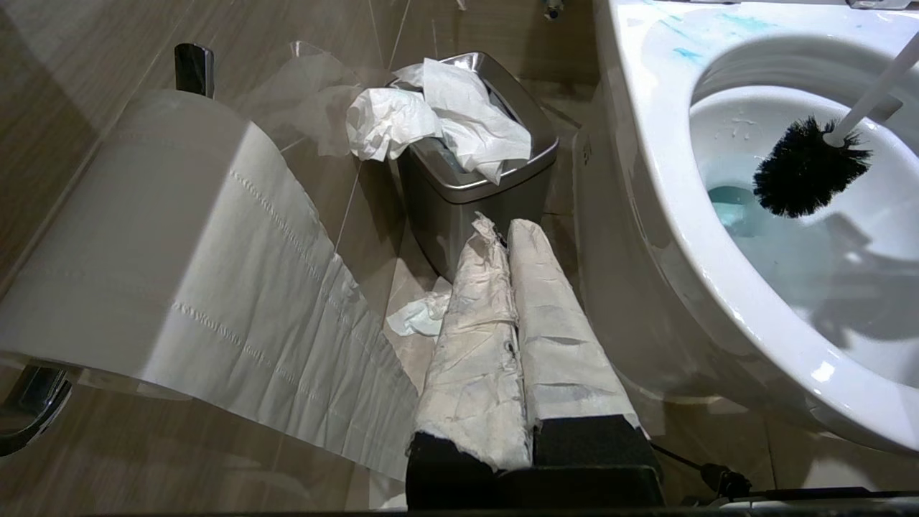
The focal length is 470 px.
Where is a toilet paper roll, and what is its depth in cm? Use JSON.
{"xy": [183, 291], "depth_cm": 15.2}
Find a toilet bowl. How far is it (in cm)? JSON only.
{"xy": [751, 306], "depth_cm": 34.9}
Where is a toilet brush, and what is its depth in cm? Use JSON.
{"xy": [812, 166], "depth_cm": 46.0}
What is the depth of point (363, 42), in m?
0.567
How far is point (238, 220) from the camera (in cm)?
17.4
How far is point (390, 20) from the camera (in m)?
0.687
